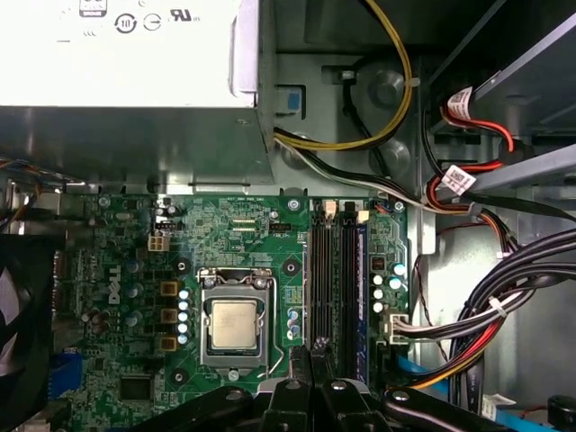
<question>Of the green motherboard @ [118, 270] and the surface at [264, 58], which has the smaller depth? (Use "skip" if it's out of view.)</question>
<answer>The surface at [264, 58].</answer>
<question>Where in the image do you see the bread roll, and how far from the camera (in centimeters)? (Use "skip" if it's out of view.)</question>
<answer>skip</answer>
